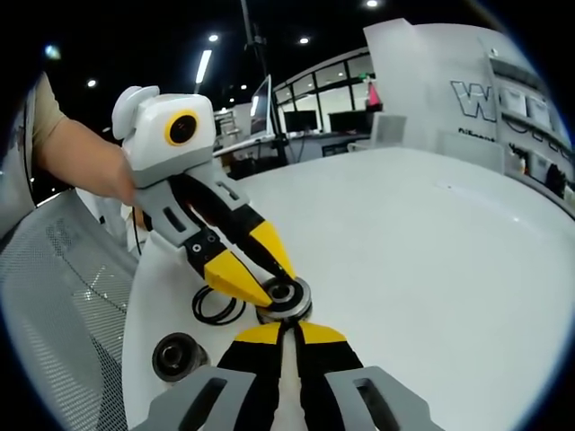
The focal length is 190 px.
camera distance: the wheel at (285, 296) less than point (299, 142)? (yes/no)
yes

Estimate depth: point (353, 127). (in millimetres)
approx. 2449 millimetres

Kindly provide the distance between point (299, 142) and the wheel at (285, 296). (in millimetres)
approx. 2101 millimetres

Could you estimate how far point (386, 238) is from the camera? (in millimetres)
approx. 197 millimetres

